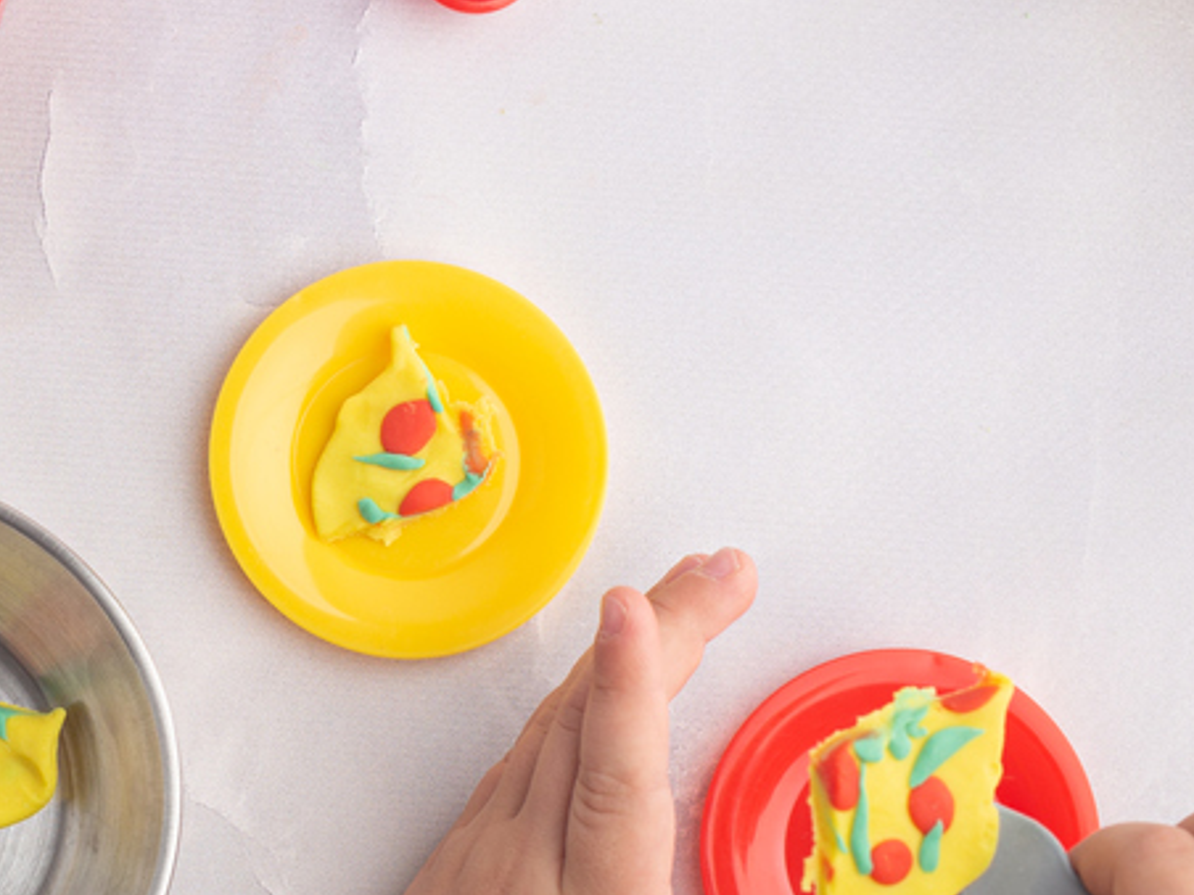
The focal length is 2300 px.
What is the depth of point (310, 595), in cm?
37.4
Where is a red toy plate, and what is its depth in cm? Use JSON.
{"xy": [780, 840], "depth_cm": 37.7}
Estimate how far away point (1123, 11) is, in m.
0.382
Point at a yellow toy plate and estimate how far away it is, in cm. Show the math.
Position in the image: (447, 545)
Edges: (262, 323), (556, 592)
Size in the image = √((556 - 262)² + (592 - 323)²) = 398 px
Actual size ≈ 6.5 cm
Depth = focal length · actual size / size in the image = 2300 · 6.5 / 398 = 37.6 cm
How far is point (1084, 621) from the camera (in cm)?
38.1
